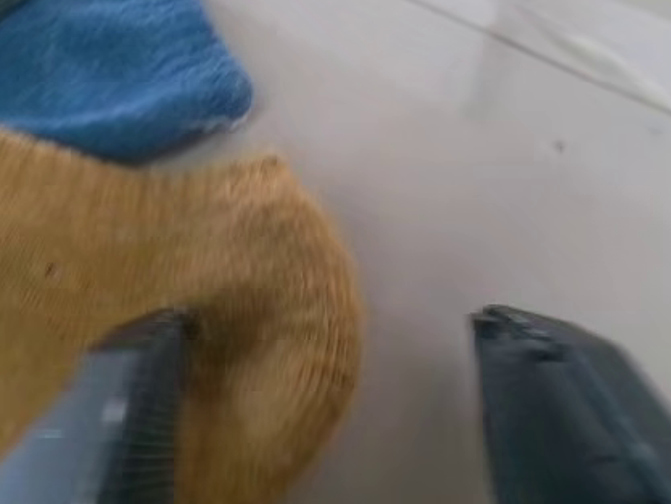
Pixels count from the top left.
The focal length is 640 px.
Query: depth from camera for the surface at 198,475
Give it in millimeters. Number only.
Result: 88
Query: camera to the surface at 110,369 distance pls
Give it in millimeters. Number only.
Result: 77
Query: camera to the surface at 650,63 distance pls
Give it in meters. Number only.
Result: 0.156
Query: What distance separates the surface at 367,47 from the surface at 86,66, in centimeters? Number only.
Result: 6.6
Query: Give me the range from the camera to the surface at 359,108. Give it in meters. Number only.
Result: 0.141
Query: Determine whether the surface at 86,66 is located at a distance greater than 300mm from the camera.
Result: Nope.
